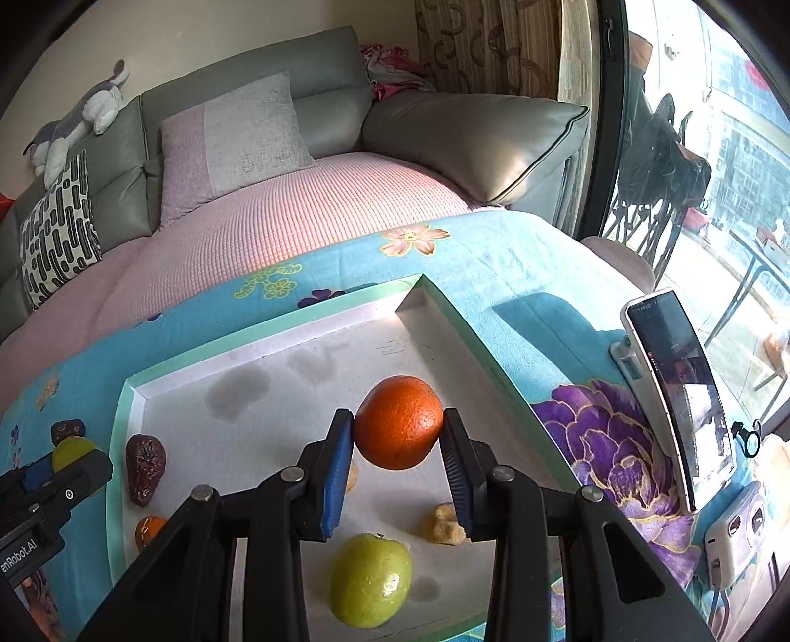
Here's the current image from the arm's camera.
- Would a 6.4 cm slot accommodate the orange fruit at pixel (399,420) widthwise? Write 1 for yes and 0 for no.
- 1
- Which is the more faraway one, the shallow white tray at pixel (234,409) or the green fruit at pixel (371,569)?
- the shallow white tray
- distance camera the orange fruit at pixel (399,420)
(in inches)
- 4.1 in
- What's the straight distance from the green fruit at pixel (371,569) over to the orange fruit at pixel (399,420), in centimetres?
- 7.1 cm
